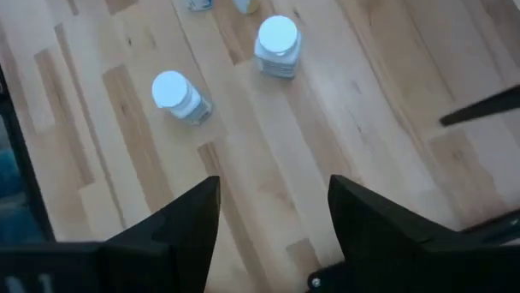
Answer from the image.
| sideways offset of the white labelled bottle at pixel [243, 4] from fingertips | left 2 cm |
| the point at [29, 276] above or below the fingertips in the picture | below |
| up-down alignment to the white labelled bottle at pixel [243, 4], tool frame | up 9 cm |
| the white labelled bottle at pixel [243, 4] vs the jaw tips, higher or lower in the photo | higher |
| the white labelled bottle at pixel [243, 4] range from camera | 35 cm |
